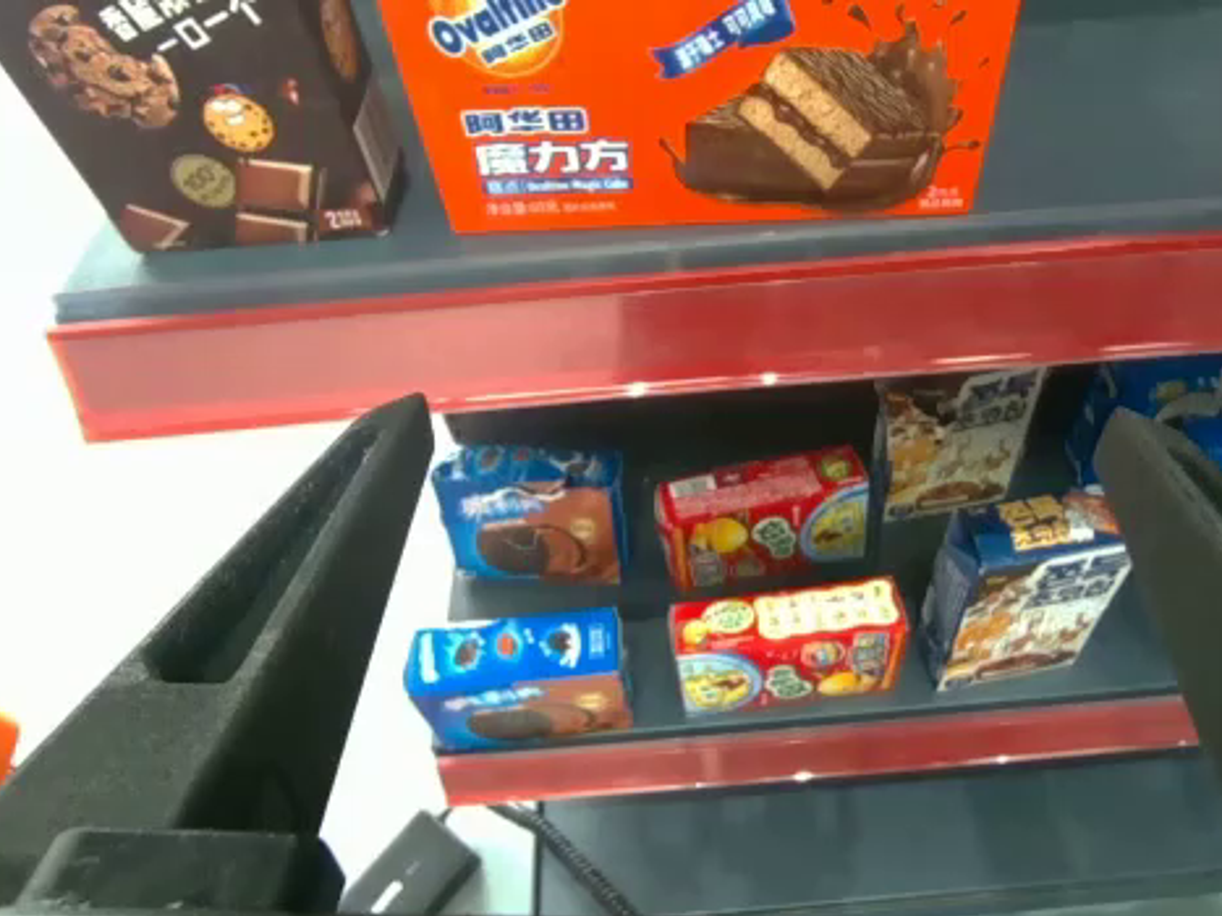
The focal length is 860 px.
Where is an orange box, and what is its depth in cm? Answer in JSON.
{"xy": [624, 113], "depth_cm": 23.0}
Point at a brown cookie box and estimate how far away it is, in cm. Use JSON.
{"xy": [205, 100], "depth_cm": 21.8}
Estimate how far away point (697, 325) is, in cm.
25.1
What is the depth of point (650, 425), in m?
0.619
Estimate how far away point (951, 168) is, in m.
0.240
